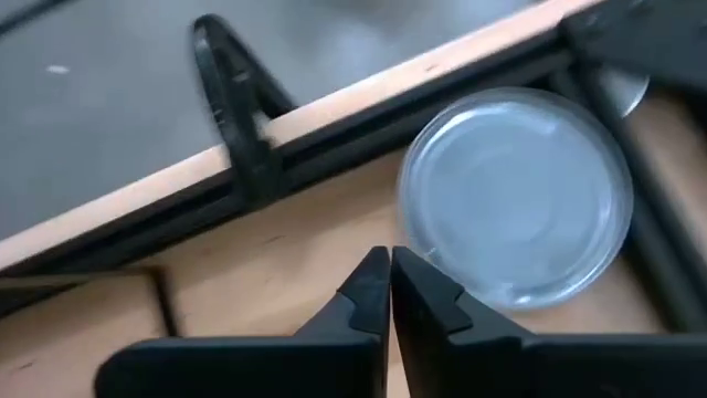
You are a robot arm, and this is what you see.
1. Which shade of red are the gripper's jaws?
They are black, not red.
2. Quick one: how much further out is the point at (34,337) than the point at (516,196)? Reply in plain English.
The difference in camera distance, the point at (34,337) minus the point at (516,196), is 5.4cm.
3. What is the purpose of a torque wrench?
It tightens a fastener to a specified torque.
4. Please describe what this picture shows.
A black gripper is seen above a light wooden surface with a round, clear object lying on it, beside a black frame and a grey area beyond.
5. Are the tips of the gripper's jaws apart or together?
Together, or nearly so
